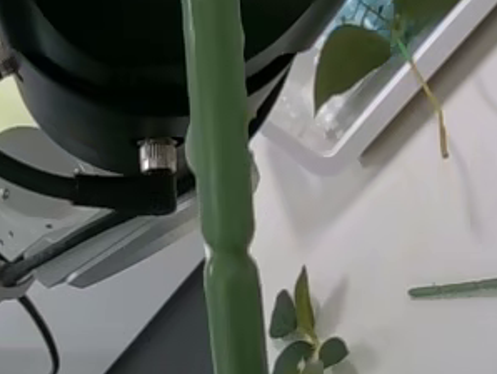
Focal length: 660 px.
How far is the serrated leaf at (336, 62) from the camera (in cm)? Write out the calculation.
Real size ≈ 7.5 cm
Edge pixels: (314, 79), (377, 33)
Apparent size = √((377 − 314)² + (79 − 33)²) = 78 px
Distance from the camera = focal length × real size / apparent size = 660 × 7.5 / 78 = 63.5 cm
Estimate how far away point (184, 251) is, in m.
2.840
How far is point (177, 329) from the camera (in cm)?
276.3
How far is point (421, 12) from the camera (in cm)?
59.6
